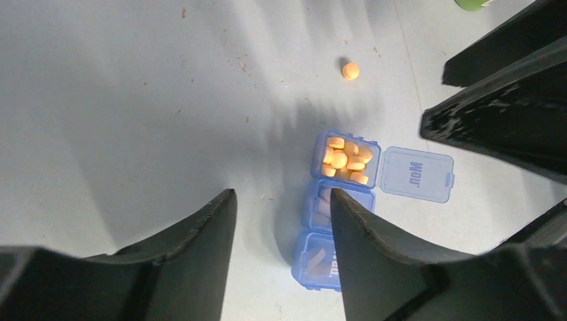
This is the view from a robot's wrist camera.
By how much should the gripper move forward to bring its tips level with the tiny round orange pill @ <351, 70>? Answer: Approximately 8.1 cm
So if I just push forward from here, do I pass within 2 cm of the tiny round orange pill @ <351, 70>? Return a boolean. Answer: False
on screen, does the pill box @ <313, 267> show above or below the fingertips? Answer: Below
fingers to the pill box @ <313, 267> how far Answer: Approximately 4.3 cm
